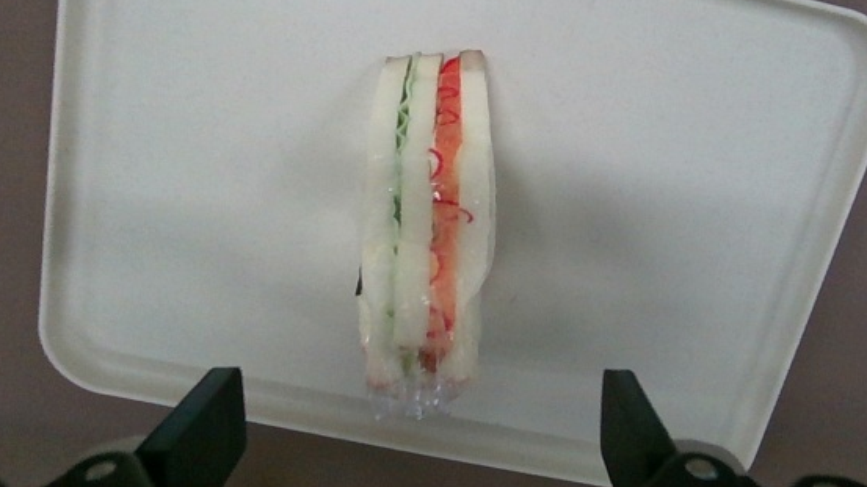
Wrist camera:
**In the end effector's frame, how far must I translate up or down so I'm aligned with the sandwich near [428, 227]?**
up 2.5 centimetres

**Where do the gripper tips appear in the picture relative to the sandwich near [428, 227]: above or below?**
below

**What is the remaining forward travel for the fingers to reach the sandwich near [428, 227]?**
6.8 centimetres

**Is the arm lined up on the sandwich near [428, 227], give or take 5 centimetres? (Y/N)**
Y

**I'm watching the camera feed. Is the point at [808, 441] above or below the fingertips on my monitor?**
below

